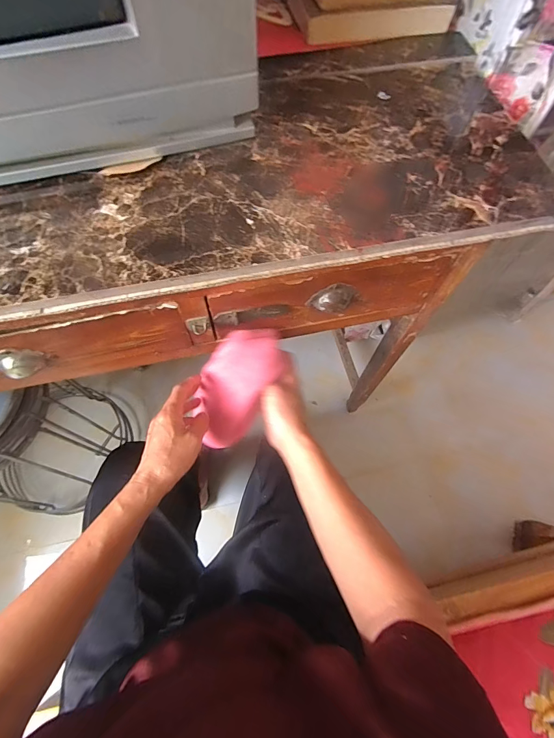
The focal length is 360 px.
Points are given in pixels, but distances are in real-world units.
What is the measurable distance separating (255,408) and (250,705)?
0.976 feet

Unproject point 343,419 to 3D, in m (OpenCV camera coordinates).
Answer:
(0.210, 0.159, 1.145)

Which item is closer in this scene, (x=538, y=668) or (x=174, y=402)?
(x=174, y=402)

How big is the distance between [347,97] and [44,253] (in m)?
0.38

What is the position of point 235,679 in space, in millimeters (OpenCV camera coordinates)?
(-39, 294, 343)

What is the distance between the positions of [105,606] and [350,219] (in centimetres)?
58.0

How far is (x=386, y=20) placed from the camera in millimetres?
447

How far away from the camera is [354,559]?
382mm

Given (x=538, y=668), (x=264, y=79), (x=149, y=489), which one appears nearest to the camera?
(x=149, y=489)

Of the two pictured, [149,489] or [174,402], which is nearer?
[149,489]

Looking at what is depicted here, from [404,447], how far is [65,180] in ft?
3.36

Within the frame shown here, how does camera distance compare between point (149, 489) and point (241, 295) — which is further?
point (241, 295)

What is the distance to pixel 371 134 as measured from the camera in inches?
15.80

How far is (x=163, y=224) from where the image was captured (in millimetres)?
345

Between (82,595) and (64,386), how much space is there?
84.1cm

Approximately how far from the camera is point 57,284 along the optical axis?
316mm

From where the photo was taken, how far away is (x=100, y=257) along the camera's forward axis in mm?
329

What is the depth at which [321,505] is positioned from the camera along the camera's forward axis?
425 mm

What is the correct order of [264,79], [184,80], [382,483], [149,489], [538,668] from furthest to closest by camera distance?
[382,483]
[538,668]
[264,79]
[149,489]
[184,80]

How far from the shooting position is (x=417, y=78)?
0.44 metres

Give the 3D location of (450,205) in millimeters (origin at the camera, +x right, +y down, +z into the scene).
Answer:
(173, -163, 362)

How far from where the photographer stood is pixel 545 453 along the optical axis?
1106 millimetres

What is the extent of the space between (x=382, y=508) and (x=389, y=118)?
0.97 m
